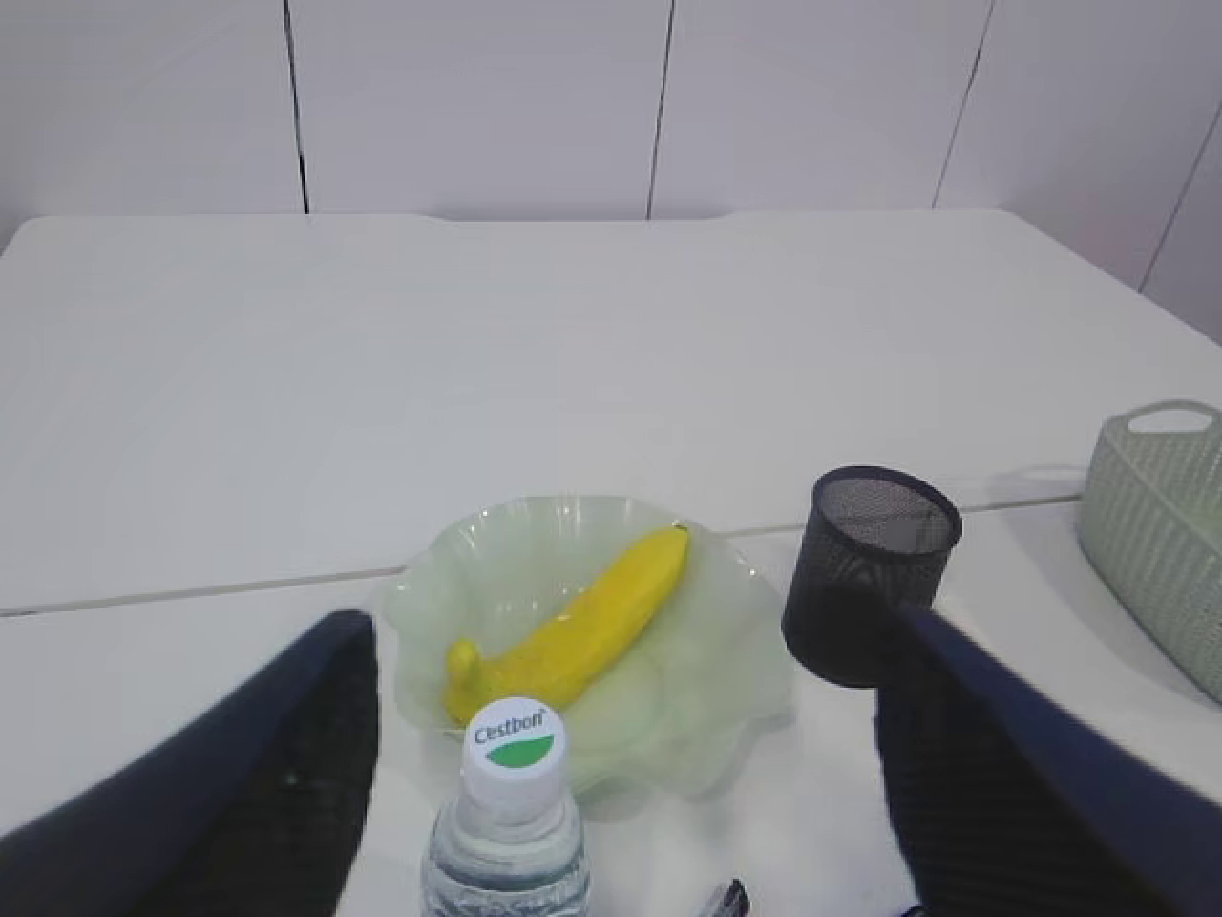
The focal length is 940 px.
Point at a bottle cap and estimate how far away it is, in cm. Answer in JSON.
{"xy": [512, 734], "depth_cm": 29.3}
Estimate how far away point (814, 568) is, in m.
0.534
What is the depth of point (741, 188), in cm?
117.3
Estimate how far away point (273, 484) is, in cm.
66.5
